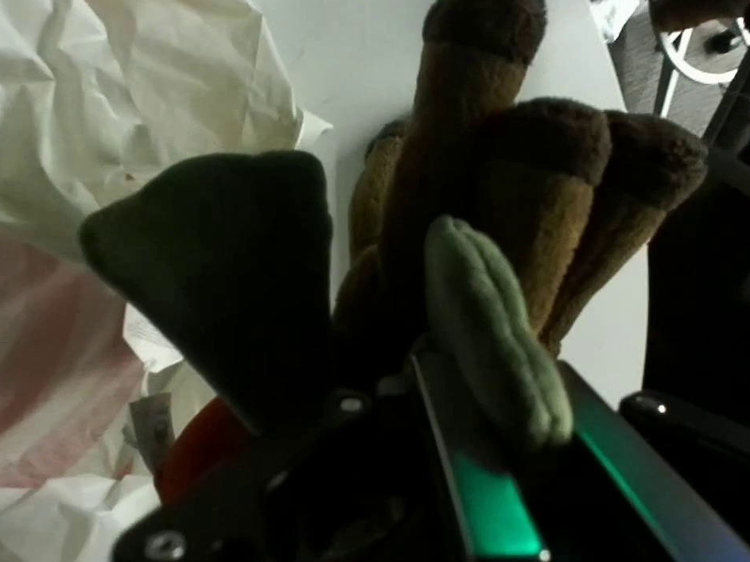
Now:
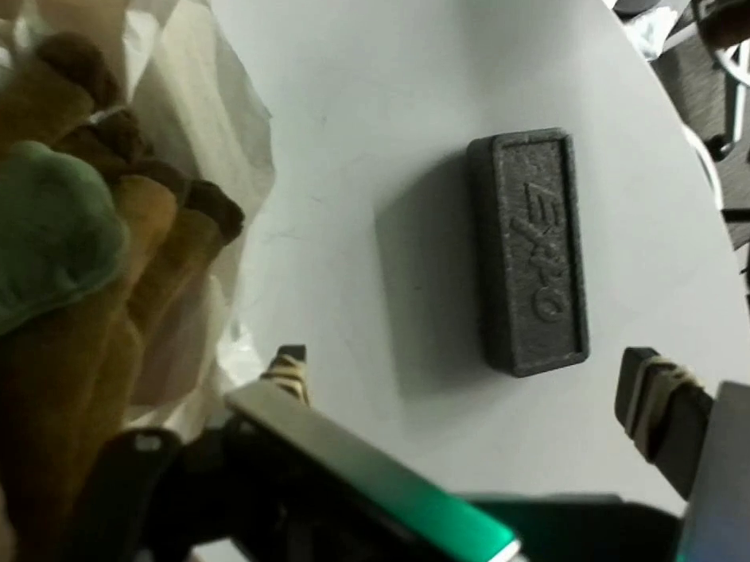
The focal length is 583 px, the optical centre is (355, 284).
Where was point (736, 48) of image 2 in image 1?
[678, 34]
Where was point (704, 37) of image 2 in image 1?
[653, 17]
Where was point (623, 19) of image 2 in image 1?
out of view
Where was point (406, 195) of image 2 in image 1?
[369, 142]
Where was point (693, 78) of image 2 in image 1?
[635, 54]
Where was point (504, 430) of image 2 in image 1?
hidden
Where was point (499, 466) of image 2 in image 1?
hidden
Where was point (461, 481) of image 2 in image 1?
hidden
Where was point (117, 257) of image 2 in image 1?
moved
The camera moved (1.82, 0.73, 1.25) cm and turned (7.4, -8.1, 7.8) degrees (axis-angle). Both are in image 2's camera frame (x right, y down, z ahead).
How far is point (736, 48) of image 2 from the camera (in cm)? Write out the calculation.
Same point in image 1: (678, 34)
Lens distortion: small
Without the rotation = (678, 34) rotated by (-7.4, 8.1, -7.8) degrees = (739, 54)
Shift in y = 54 - 48 = 6 px, too small to triangulate
Depth ≈ 145.4 cm
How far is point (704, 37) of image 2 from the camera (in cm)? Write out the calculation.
Same point in image 1: (653, 17)
Lens distortion: small
Without the rotation = (653, 17) rotated by (-7.4, 8.1, -7.8) degrees = (708, 42)
Shift in y = 42 - 37 = 5 px, too small to triangulate
Depth ≈ 144.6 cm
